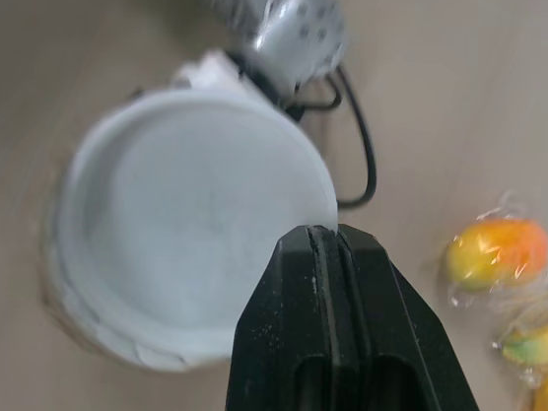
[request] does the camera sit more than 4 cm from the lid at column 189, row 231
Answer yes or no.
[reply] Yes.
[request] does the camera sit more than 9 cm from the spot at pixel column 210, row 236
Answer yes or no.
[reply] Yes.
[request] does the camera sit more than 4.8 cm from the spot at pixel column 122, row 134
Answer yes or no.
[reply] Yes.
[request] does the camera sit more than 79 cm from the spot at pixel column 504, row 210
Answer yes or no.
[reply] No.
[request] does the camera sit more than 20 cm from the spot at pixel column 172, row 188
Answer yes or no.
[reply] No.
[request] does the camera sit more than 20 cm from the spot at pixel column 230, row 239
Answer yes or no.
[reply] No.
